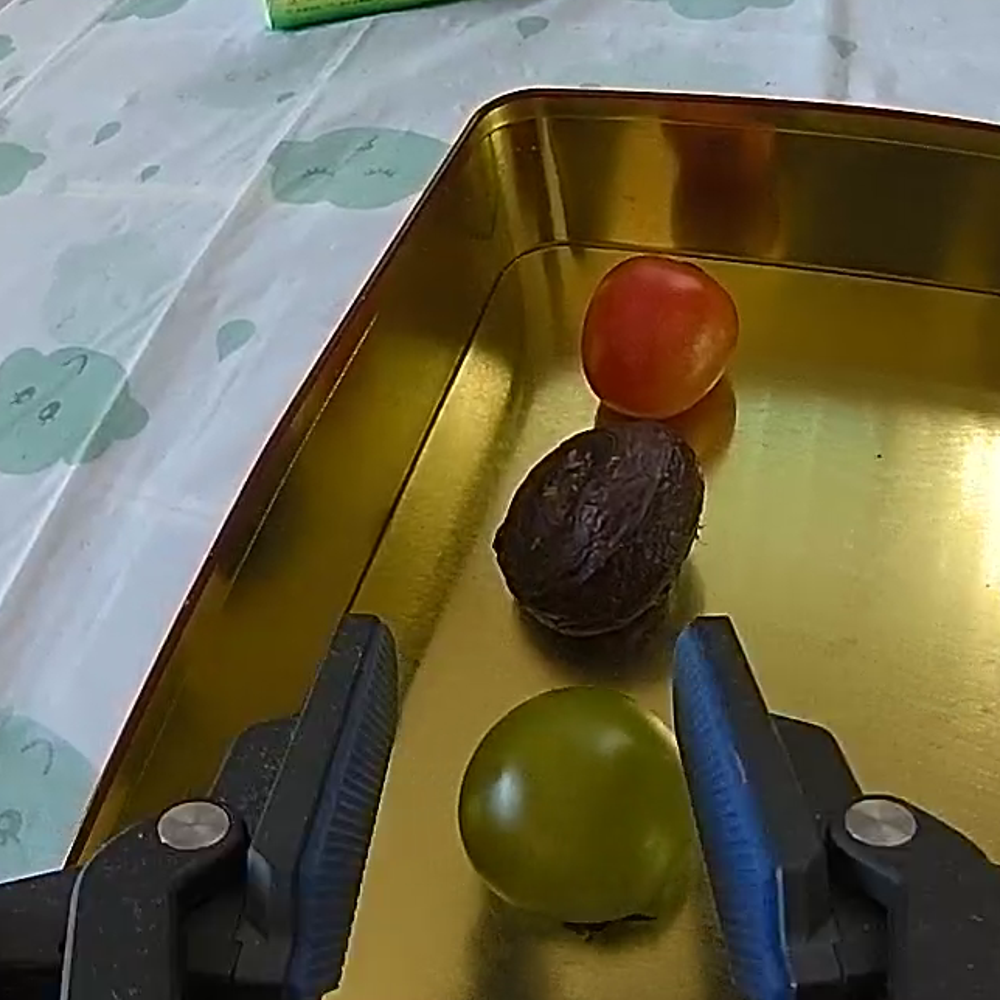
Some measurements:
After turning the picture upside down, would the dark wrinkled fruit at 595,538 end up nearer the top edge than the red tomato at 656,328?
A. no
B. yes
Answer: B. yes
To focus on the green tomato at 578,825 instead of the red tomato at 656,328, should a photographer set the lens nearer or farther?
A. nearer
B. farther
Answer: A. nearer
